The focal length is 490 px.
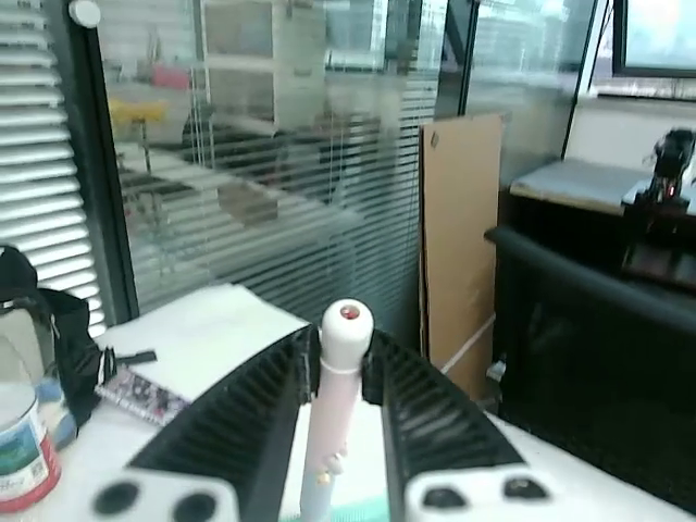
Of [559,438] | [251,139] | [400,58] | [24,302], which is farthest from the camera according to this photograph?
[400,58]

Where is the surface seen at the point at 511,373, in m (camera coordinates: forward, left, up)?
(0.788, -0.244, -0.180)

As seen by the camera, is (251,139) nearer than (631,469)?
No

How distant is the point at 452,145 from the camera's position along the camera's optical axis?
4.024ft

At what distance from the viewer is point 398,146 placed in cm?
114.5

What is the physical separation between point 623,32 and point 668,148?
41.90 inches

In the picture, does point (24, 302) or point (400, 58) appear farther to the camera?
point (400, 58)

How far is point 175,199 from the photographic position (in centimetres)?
77.1

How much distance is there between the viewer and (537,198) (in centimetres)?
164.7

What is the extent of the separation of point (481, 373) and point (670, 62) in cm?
135.6

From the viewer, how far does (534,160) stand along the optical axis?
67.98 inches

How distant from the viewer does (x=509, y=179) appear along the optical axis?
159.2 cm

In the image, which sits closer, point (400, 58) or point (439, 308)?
point (400, 58)

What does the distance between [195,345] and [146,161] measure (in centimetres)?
27.7

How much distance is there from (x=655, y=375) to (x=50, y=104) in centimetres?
79.1

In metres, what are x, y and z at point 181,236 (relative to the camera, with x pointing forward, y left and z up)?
(0.800, 0.291, 0.040)

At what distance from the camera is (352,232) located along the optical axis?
3.666ft

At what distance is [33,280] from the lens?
48.1 centimetres

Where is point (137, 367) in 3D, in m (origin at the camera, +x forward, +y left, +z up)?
(0.646, 0.291, -0.139)

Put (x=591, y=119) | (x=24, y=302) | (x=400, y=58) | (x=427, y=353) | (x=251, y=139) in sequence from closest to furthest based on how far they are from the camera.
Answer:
(x=24, y=302), (x=251, y=139), (x=400, y=58), (x=427, y=353), (x=591, y=119)

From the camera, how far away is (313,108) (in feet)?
3.020

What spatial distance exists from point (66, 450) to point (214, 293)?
35.6cm

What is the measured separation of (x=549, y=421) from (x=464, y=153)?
2.539ft
